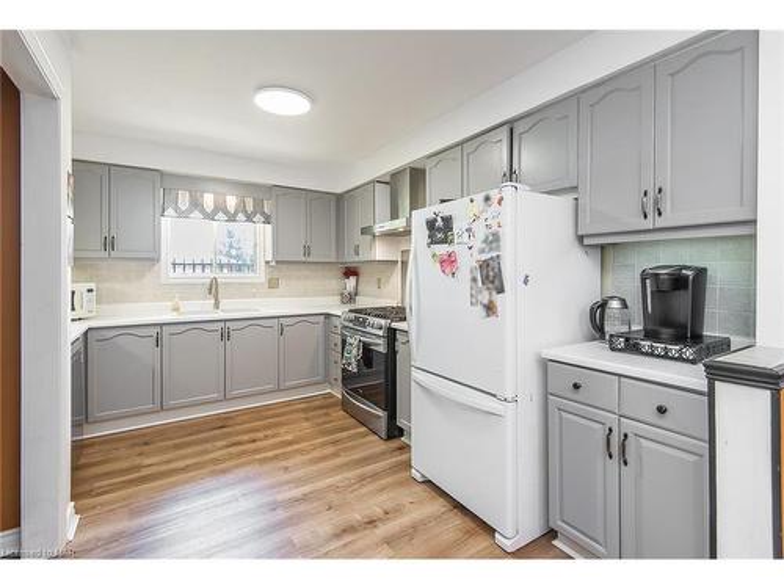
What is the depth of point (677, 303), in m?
1.632
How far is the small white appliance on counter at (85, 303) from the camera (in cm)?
299.6
